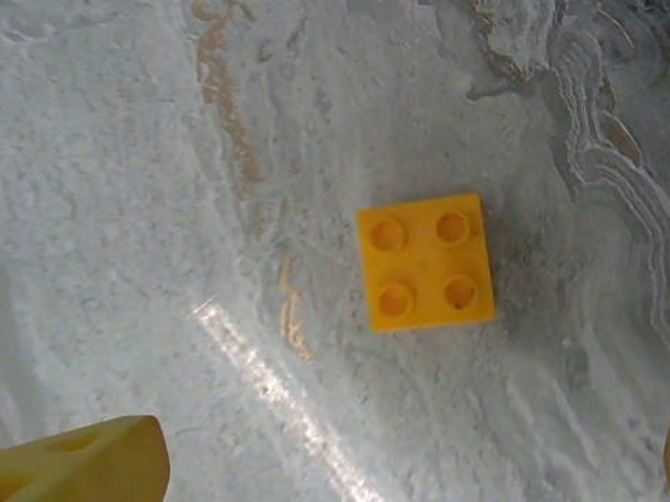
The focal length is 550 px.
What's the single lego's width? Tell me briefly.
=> The single lego: about 0.031 m.
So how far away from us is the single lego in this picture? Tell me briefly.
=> 0.137 m from the camera.
